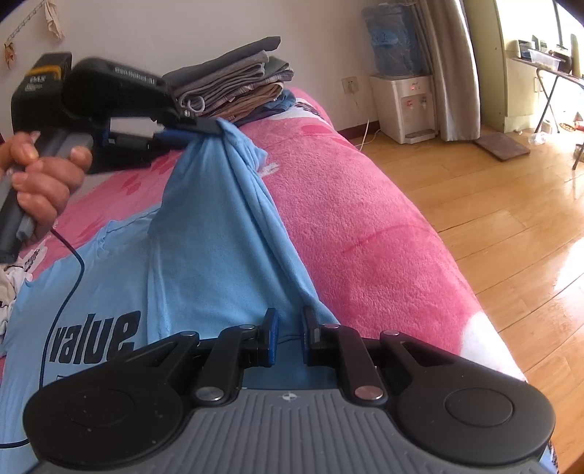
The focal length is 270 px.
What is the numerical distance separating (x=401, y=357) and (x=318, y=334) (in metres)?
0.035

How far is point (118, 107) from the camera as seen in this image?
0.156 m

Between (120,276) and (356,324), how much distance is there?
23.7 centimetres

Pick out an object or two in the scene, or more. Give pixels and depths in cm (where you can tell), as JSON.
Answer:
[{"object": "water dispenser", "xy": [405, 106]}, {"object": "light blue T-shirt", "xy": [204, 237], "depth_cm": 18.2}, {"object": "pink blanket", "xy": [365, 218], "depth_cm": 19.7}, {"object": "black cable", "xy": [82, 269]}, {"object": "wooden floor", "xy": [511, 218], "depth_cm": 72.3}]

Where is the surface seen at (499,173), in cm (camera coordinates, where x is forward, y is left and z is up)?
(89.0, -90.0, 33.7)

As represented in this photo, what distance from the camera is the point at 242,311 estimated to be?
143 millimetres

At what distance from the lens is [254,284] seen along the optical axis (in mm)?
148

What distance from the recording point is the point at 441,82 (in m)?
0.938

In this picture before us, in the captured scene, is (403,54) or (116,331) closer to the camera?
(116,331)

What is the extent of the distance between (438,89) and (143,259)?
1.350 metres

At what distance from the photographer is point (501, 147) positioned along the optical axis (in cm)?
97.4

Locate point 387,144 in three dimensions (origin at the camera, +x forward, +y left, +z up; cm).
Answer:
(127.9, -49.8, 55.0)

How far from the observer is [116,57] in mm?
908

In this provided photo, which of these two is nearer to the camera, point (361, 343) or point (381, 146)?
point (361, 343)

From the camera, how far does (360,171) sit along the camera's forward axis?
0.253 metres

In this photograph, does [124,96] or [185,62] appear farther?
[185,62]

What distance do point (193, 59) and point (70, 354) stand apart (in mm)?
1359

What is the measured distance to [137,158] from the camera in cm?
20.7
